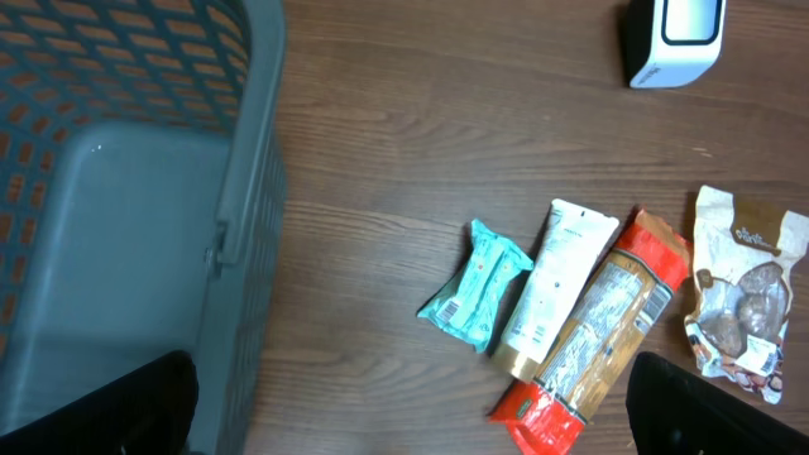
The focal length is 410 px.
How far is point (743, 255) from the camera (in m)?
0.486
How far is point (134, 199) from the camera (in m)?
0.438
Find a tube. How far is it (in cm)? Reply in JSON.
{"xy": [579, 231], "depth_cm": 46.4}
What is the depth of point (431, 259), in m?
0.474
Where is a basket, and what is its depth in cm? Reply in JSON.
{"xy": [144, 177], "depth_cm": 44.2}
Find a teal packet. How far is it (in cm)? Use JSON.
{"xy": [462, 309], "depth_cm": 43.9}
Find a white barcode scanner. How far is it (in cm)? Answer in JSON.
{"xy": [673, 27], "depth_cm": 46.5}
